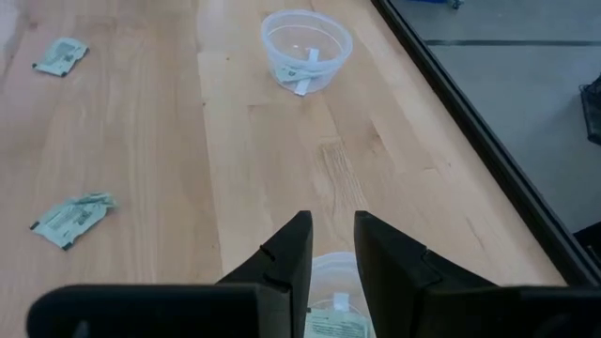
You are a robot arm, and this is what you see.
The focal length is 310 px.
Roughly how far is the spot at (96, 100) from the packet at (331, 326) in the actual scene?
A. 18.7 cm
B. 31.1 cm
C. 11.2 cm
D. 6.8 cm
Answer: B.
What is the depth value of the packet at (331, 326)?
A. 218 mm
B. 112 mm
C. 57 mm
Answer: A.
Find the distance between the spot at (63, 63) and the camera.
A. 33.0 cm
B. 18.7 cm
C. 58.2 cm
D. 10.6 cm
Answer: A.
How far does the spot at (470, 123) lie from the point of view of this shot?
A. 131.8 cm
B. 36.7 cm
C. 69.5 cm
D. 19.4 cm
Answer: B.
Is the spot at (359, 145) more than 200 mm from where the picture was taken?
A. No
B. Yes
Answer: B.
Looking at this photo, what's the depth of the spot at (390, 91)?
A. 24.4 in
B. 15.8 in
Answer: B.
